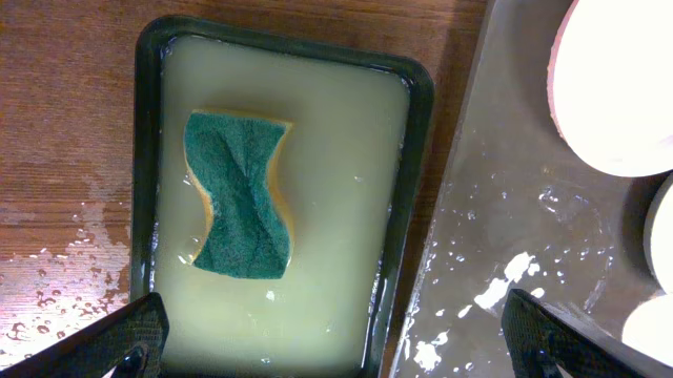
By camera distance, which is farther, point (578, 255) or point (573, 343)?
point (578, 255)

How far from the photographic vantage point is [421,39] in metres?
0.26

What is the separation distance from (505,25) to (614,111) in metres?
0.12

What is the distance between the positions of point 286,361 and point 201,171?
0.584 feet

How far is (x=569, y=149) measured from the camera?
29.7 centimetres

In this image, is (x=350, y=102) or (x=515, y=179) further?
(x=515, y=179)

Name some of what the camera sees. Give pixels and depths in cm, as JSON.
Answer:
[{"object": "green-lined tray", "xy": [414, 158], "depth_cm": 25.2}]

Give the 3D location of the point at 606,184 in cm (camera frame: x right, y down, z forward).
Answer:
(24.6, -0.5, 31.0)

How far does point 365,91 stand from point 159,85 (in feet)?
0.46

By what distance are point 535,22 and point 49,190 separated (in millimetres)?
391

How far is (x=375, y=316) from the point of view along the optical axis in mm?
289

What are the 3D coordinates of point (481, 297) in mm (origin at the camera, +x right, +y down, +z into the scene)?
(132, 99, 313)

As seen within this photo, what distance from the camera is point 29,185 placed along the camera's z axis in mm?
241

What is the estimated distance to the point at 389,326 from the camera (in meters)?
0.30

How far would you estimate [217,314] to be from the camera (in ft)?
0.89

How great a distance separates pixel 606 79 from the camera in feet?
0.92

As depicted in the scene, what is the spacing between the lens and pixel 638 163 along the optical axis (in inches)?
11.64

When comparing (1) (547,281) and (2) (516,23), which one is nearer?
(2) (516,23)
